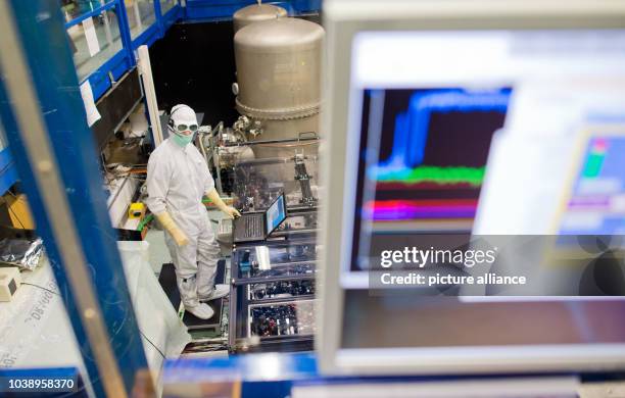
real distance pixel (423, 241) to pixel (378, 21): 2.0 feet
real distance the laptop at (259, 221) to the person in white cleanroom suit at (187, 211): 2.3 feet
real distance pixel (499, 18) to pixel (85, 209): 4.1 feet
less depth (the laptop vs pixel (423, 241)): pixel (423, 241)
